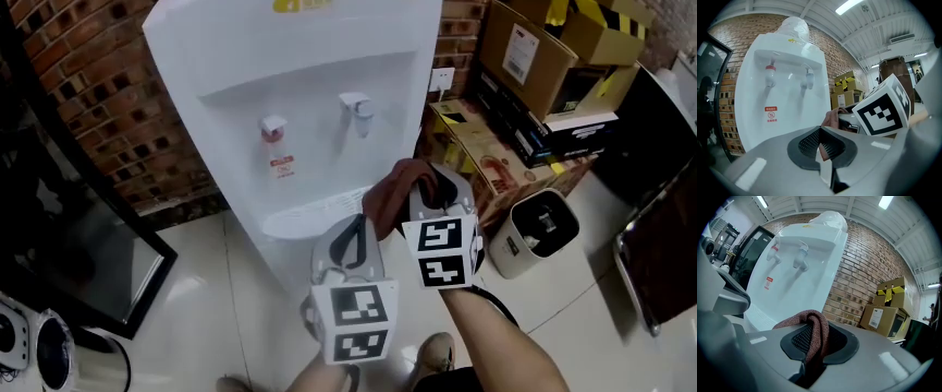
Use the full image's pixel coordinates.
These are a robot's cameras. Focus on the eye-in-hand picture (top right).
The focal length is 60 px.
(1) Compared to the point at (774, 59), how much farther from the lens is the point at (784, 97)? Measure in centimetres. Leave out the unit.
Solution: 5.5
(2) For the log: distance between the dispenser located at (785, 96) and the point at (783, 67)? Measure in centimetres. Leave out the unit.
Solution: 9.9
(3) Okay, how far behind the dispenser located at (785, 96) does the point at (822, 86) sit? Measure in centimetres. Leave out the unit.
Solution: 6.2
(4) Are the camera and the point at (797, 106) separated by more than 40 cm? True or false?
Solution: false
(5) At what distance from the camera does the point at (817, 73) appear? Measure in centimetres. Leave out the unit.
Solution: 23.1
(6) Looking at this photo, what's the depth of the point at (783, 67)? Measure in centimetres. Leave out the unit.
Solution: 16.0
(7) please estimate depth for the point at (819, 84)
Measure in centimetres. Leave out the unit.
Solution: 22.6
